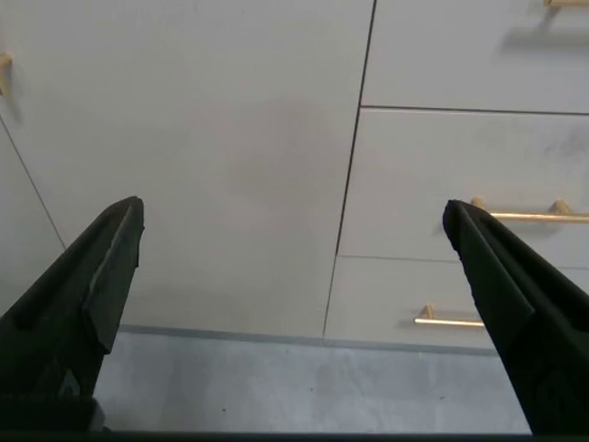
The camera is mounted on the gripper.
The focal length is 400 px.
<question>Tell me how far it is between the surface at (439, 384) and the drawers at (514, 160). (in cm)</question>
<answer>I get 48 cm.</answer>
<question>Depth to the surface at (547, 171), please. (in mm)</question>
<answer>Maybe 432 mm.</answer>
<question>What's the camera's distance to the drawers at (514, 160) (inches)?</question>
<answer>17 in.</answer>
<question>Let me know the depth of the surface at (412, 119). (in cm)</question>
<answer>Estimated at 39 cm.</answer>
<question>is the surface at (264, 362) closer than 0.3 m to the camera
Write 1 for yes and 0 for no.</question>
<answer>0</answer>
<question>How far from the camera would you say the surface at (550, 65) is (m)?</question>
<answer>That's 0.36 m.</answer>
